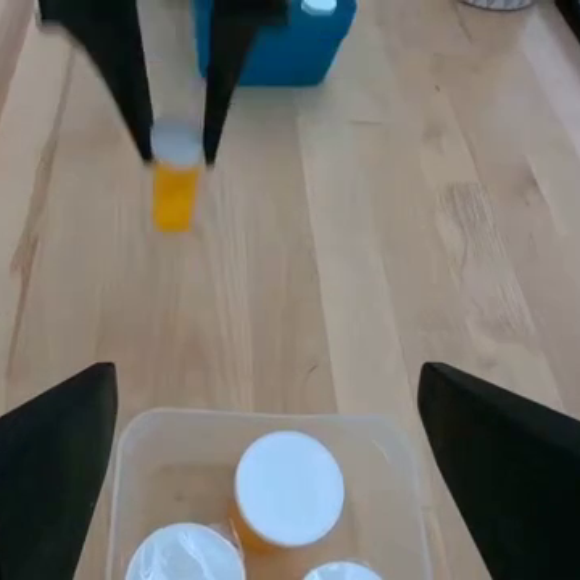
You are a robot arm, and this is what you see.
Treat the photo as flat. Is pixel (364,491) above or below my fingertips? below
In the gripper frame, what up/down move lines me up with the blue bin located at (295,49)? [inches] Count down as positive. -3.6
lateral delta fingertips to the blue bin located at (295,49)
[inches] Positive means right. 2.0
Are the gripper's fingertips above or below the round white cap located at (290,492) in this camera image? above
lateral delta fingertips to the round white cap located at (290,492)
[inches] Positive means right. 0.7
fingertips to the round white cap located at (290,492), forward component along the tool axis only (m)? 0.071
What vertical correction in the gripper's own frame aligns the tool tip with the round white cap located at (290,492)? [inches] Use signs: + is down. 3.6
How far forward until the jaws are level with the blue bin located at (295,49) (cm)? 35.7
